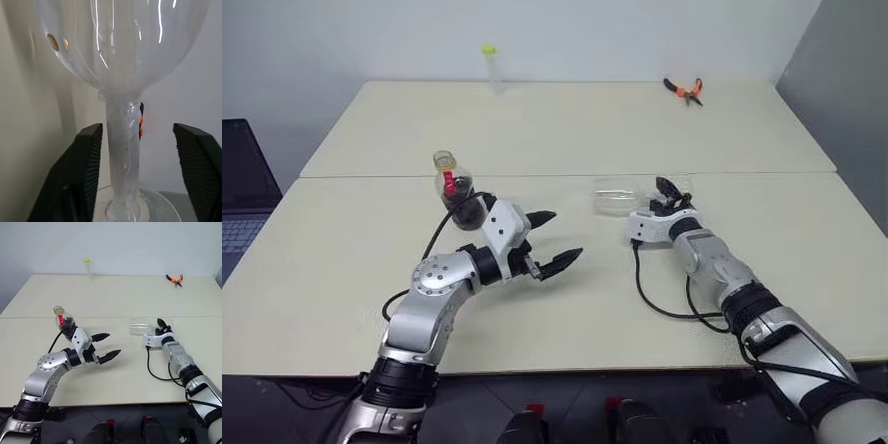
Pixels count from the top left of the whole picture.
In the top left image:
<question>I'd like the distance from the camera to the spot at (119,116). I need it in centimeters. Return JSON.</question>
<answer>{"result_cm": 9.0}</answer>
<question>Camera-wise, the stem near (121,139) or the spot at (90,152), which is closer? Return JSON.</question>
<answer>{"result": "spot at (90,152)"}</answer>
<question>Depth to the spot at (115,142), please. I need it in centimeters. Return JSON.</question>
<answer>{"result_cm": 9.5}</answer>
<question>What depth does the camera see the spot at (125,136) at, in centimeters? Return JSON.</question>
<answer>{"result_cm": 9.2}</answer>
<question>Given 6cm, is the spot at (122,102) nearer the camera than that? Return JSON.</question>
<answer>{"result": false}</answer>
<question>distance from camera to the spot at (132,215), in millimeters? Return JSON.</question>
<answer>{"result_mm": 127}</answer>
